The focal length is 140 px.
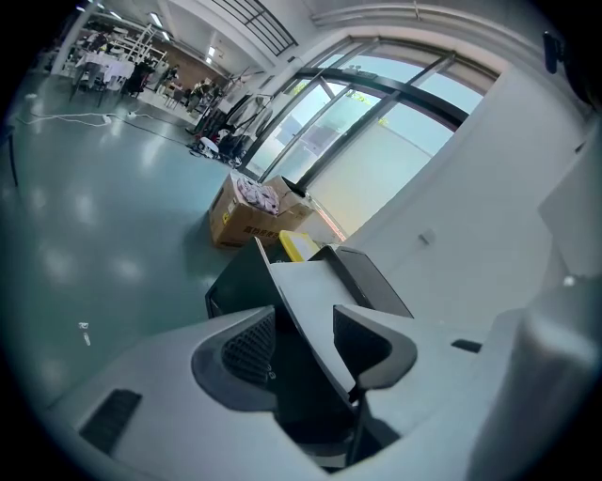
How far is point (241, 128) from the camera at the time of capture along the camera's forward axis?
2.050m

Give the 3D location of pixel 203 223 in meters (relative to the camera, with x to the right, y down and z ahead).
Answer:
(-0.873, -0.130, 1.101)

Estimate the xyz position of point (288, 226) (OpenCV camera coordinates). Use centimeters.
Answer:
(-13.8, -10.6, 135.1)

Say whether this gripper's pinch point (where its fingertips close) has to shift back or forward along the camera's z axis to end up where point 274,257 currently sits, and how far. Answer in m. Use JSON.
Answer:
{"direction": "forward", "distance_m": 0.815}

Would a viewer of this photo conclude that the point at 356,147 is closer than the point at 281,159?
Yes

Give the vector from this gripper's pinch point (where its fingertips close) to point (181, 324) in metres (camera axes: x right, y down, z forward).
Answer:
(-0.636, 0.397, 0.420)

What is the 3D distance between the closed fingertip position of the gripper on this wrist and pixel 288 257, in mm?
738

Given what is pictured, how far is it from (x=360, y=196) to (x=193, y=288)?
1.586 m

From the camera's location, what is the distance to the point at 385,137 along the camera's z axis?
1.252 meters

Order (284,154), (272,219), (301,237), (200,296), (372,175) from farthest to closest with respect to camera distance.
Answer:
(284,154)
(372,175)
(272,219)
(301,237)
(200,296)

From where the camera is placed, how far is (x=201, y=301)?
70.1 cm

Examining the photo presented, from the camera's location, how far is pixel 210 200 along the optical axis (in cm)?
136.0

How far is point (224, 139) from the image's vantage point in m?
2.102

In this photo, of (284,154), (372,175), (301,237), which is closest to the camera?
(301,237)

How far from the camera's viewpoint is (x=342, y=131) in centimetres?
151.5

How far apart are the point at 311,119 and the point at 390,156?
1.317 m

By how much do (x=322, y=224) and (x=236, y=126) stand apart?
234.0 centimetres

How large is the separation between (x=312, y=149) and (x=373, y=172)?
0.887m

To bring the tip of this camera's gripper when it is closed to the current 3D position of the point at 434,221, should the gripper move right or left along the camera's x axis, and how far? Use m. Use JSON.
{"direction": "right", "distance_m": 0.882}

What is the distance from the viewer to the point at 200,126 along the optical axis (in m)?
2.101

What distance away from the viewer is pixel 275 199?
3.918 ft

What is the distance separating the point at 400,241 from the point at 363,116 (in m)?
1.614

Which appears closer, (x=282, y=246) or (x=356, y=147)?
(x=282, y=246)

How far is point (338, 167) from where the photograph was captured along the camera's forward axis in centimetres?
152.1

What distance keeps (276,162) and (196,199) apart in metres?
1.285

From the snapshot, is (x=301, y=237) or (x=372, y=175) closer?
(x=301, y=237)

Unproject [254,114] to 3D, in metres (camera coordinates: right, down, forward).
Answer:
(-0.845, -2.177, 1.948)
